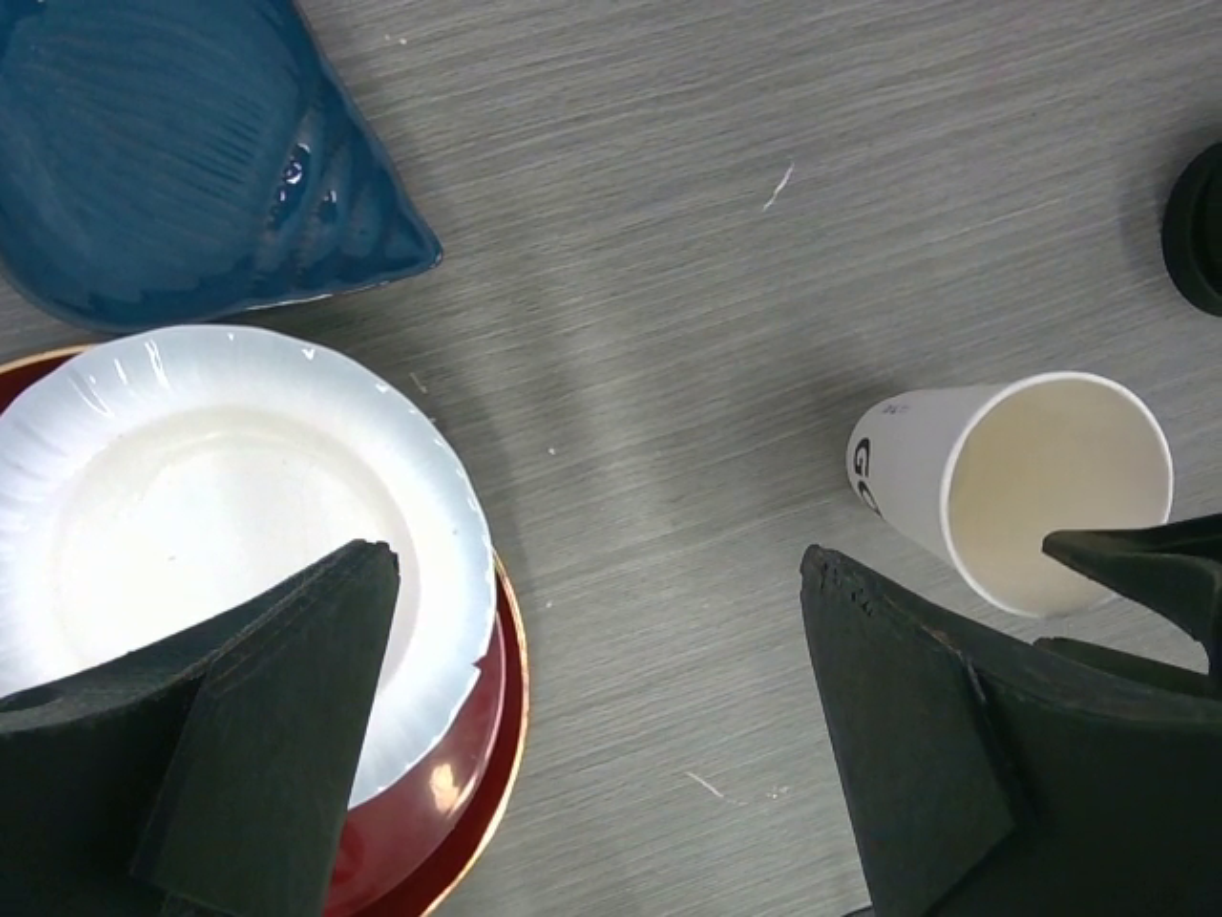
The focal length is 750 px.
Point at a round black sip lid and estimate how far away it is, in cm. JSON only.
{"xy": [1194, 209], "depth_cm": 35.0}
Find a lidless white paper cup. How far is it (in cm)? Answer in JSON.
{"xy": [1072, 428], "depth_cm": 28.4}
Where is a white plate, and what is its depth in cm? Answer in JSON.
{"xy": [184, 467], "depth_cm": 31.3}
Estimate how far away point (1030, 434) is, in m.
0.303
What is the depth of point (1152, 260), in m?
0.368
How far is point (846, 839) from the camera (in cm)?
39.2
